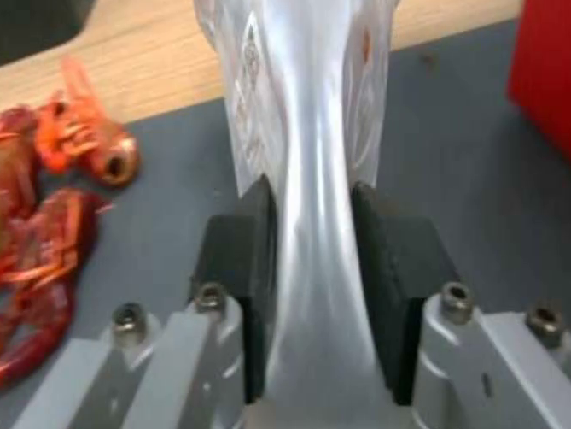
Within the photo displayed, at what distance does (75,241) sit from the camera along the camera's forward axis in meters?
0.198

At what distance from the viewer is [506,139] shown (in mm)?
194

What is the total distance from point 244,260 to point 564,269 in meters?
0.123

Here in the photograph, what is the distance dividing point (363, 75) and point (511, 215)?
0.086 m

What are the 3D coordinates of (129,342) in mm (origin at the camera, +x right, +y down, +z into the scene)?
(-30, 19, 80)

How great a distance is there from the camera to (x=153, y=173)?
240 millimetres

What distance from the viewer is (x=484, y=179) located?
0.183 meters

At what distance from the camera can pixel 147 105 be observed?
288mm

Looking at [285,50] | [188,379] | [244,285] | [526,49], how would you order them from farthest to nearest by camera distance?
[526,49], [285,50], [244,285], [188,379]

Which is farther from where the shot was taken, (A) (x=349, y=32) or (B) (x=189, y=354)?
(A) (x=349, y=32)

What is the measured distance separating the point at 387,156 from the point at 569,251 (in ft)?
0.264

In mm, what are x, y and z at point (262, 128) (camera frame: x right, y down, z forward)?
(-7, -20, 128)

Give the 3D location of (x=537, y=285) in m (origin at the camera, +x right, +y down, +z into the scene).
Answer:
(0.090, 0.019, 0.149)

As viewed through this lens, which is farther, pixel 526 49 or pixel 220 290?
pixel 526 49

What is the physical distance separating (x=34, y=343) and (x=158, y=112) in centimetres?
14.5

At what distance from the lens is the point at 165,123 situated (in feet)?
0.878

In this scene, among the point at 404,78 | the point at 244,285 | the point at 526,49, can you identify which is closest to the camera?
the point at 244,285

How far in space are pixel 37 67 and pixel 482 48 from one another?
367 mm

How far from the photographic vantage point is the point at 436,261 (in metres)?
0.096

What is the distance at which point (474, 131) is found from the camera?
201 millimetres

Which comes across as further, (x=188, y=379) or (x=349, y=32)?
(x=349, y=32)

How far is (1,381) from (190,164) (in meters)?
0.118

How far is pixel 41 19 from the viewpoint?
1.217 ft
